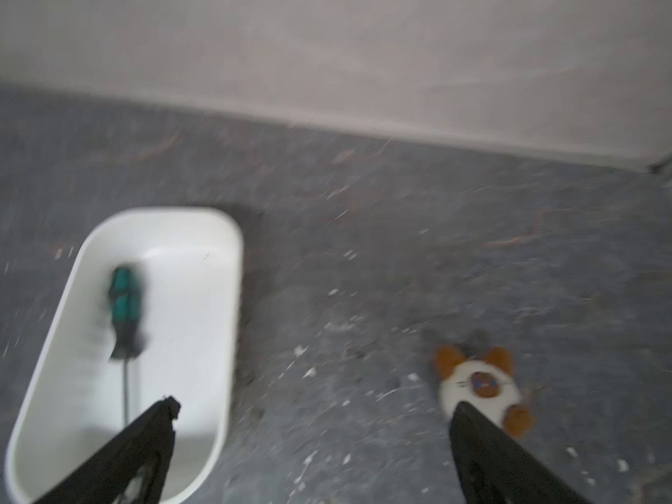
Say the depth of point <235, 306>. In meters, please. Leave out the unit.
0.264
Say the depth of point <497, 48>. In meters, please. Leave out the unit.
0.388
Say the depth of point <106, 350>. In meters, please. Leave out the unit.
0.284
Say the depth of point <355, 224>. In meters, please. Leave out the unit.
0.393
